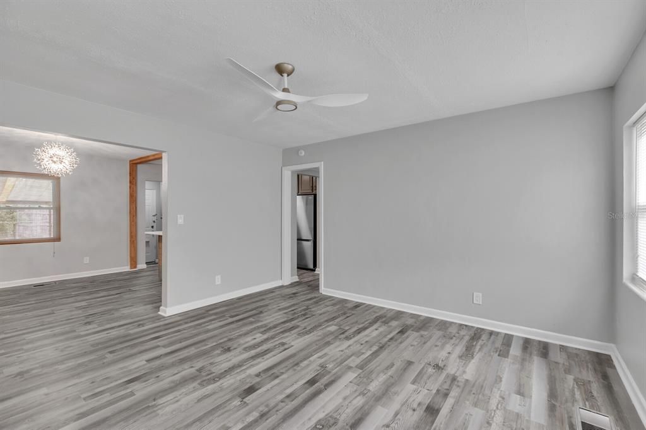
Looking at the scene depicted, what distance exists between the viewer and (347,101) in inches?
89.0

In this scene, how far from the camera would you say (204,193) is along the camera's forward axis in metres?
4.14

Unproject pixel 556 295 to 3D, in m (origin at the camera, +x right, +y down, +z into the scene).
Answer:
(2.31, 0.79, 2.96)

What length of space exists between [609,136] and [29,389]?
518cm

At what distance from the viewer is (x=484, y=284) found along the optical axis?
3.36 meters

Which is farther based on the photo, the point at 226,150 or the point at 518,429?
the point at 226,150

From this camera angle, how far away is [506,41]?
2.03m

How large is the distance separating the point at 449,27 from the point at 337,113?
5.43 ft

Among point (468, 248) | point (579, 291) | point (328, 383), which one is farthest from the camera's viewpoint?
point (468, 248)

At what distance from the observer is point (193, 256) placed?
4027 mm

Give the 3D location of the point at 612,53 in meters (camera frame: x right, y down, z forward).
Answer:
(2.08, -1.16, 2.16)

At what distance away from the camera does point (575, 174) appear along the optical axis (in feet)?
9.43

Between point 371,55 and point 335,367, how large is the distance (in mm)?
2465

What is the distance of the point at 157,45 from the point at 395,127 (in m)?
2.89

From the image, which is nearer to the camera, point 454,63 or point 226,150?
point 454,63

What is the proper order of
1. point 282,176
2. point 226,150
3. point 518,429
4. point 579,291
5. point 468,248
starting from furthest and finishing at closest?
point 282,176
point 226,150
point 468,248
point 579,291
point 518,429

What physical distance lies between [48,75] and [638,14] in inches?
164

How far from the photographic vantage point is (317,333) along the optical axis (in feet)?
10.5

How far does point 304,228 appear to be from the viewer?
654 centimetres

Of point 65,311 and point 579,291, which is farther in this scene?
point 65,311

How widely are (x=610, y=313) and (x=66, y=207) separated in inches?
328

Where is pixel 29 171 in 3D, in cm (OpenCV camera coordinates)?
(-534, -79, 545)

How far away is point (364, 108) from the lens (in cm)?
325
